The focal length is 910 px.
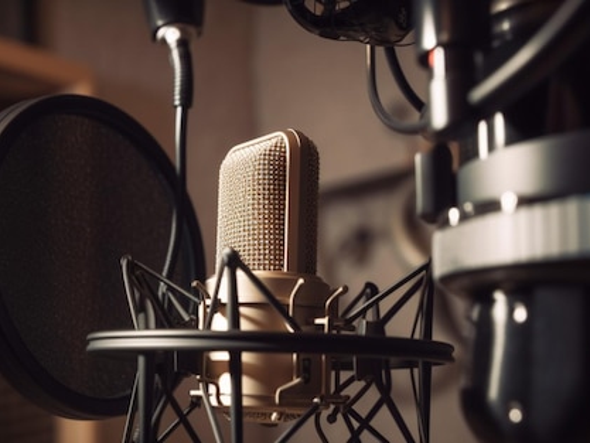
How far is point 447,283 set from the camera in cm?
28

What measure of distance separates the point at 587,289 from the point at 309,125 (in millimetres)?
1061

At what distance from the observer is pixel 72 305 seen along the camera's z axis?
50cm

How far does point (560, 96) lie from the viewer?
0.82ft

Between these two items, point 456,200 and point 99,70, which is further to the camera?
point 99,70

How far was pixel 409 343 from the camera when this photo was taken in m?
0.37

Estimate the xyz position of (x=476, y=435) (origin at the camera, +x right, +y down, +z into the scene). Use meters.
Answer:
(0.05, 0.06, 0.27)

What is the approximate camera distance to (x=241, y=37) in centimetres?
148

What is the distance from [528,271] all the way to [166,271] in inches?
12.5

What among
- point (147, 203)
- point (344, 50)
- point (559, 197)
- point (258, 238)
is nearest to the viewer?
point (559, 197)

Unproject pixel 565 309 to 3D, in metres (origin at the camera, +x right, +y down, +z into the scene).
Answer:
(0.07, 0.02, 0.24)

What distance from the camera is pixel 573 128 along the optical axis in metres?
0.25

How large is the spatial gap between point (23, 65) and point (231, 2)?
36 centimetres

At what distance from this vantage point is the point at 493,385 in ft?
0.84

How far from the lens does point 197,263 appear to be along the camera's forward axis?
0.58m

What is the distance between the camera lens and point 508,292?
259mm

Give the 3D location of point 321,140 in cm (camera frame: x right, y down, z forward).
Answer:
(4, -11, 129)

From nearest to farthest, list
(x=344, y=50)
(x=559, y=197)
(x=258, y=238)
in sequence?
(x=559, y=197)
(x=258, y=238)
(x=344, y=50)

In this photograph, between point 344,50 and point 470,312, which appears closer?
point 470,312

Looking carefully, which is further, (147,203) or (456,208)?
(147,203)

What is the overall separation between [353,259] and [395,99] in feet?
0.75

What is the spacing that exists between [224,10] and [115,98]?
0.23m

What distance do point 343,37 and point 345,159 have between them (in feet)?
2.73
